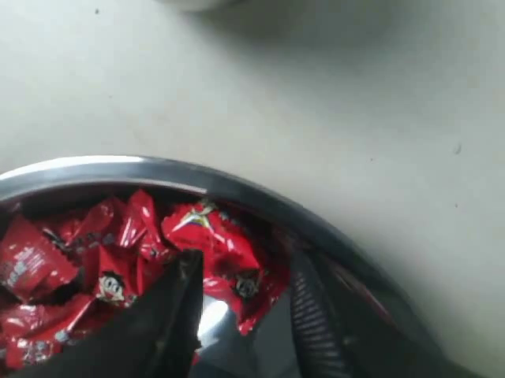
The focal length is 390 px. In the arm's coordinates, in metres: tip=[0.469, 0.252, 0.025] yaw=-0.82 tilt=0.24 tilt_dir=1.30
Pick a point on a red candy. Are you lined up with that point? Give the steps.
Red candy: at (34, 268)
Spot straight below the gripper: (254, 258)
Gap right in the picture ≈ -0.082 m
Gap up in the picture ≈ -0.008 m
Picture right, in the arm's axes = (cos(yaw), sin(yaw)) = (cos(-0.82), sin(-0.82)) = (0.682, -0.731)
Picture up, in the arm's axes = (-sin(yaw), cos(yaw)) = (0.731, 0.682)
Move = gap right · picture right + gap up · picture up = -0.082 · (0.682, -0.731) + (-0.008) · (0.731, 0.682) = (-0.062, 0.054) m
Target = tip + move = (0.469, 0.252) + (-0.062, 0.054) = (0.407, 0.306) m
Length of the move = √((-0.062)² + 0.054²) = 0.082 m
Lined up (within 0.02 m)? 0.082 ≥ 0.02, so no
